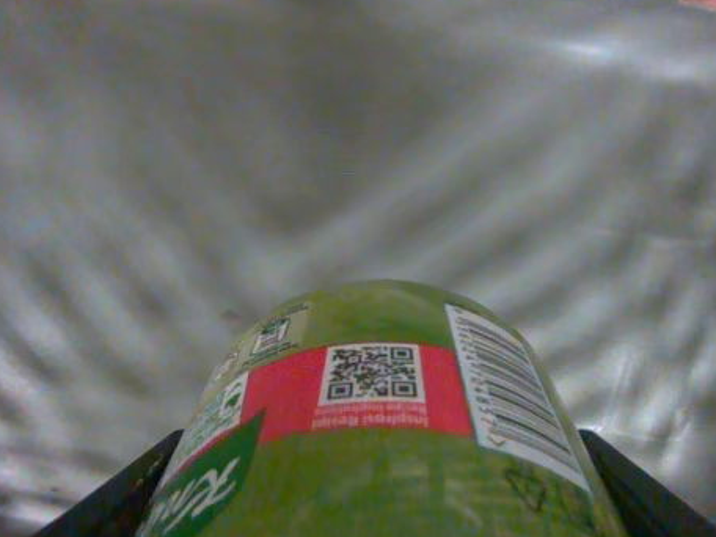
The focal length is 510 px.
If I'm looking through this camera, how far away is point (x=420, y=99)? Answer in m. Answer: 0.160 m
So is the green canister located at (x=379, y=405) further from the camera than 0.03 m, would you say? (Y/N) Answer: Y
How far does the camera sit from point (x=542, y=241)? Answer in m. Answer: 0.165 m
